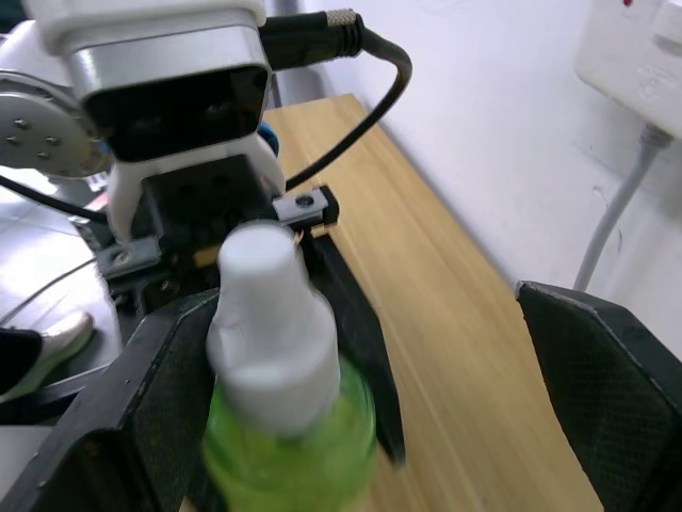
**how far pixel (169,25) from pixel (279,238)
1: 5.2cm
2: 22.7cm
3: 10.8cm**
1

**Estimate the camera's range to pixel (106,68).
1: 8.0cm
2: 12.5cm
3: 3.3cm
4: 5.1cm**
1

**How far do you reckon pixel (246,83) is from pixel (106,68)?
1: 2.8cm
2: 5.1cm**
1

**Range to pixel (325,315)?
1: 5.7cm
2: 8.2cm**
2

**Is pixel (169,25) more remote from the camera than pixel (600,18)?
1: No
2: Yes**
1

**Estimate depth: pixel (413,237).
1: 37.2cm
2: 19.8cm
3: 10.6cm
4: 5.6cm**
1

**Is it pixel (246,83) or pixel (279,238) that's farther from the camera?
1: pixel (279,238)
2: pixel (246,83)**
2

